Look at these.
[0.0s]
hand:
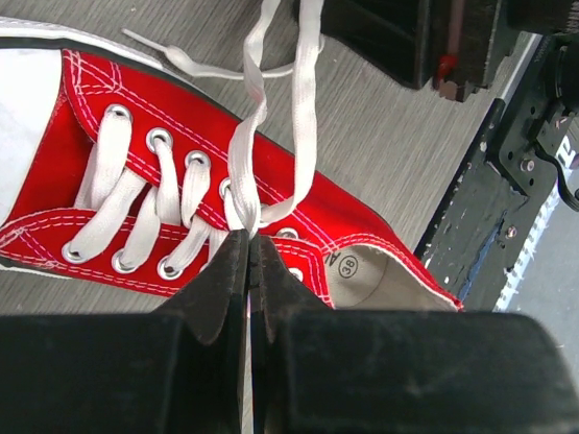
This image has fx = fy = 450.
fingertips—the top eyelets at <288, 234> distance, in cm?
3.1 cm
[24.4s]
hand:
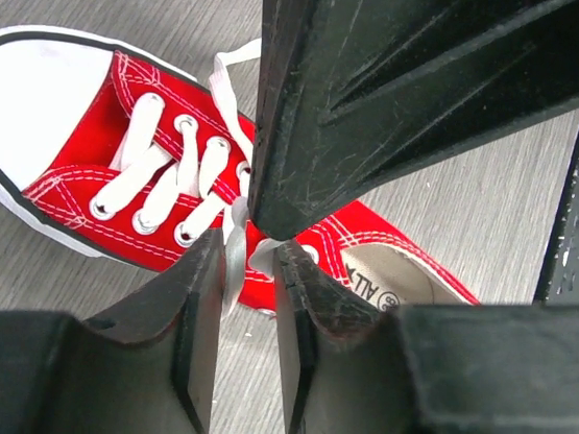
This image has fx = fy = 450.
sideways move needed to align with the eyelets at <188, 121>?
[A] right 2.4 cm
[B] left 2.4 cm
[B]
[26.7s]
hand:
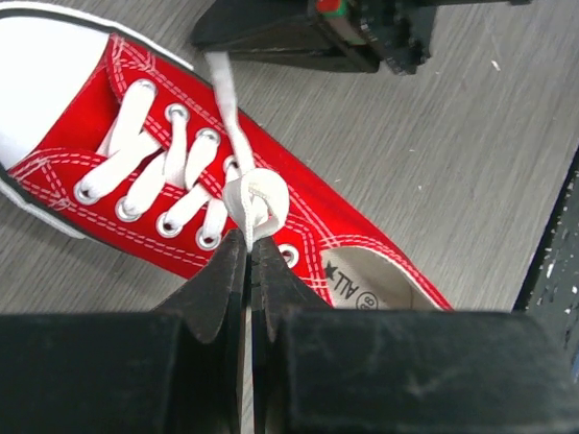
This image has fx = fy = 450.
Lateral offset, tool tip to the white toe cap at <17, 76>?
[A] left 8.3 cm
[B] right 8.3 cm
[A]
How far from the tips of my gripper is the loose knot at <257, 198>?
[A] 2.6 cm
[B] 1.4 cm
[A]
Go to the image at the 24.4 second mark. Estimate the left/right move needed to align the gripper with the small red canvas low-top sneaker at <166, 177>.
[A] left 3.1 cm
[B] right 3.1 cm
[A]
